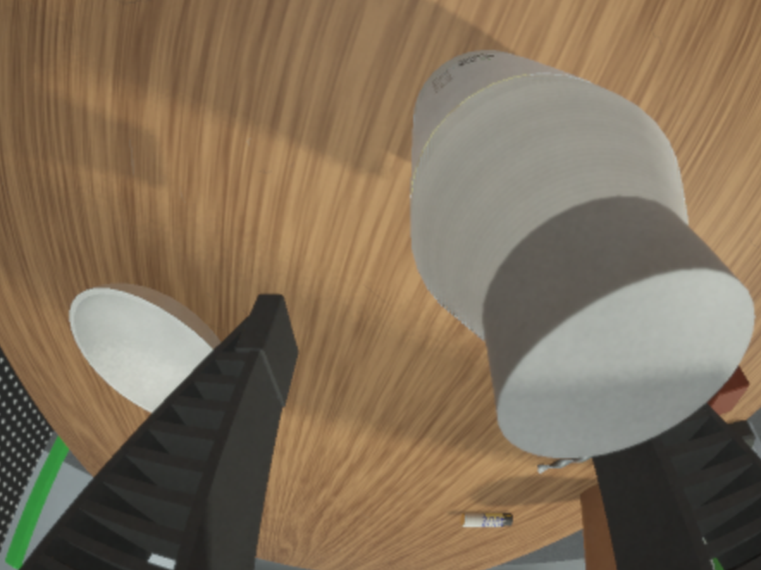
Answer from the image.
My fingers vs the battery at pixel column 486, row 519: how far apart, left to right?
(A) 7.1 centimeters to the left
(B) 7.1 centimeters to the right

(B) 7.1 centimeters to the right

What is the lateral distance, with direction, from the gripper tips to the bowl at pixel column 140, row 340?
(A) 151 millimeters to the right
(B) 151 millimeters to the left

(B) 151 millimeters to the left

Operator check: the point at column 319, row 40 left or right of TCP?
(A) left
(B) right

(A) left

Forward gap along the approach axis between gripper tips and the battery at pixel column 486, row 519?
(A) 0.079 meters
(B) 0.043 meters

(B) 0.043 meters

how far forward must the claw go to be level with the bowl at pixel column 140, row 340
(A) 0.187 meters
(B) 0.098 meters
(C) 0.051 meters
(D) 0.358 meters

(C) 0.051 meters

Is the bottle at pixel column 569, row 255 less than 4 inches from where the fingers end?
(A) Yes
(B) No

(A) Yes

